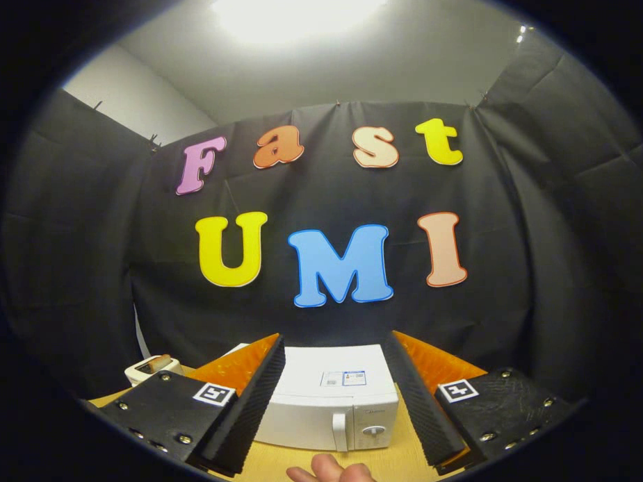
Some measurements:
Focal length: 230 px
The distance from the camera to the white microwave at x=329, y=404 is 27.0 centimetres.
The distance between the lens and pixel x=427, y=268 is 67.9 centimetres.
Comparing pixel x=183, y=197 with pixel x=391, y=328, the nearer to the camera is pixel x=391, y=328.
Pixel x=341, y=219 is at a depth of 75.9 centimetres.
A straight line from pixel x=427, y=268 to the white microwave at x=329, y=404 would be 56.5 centimetres long.
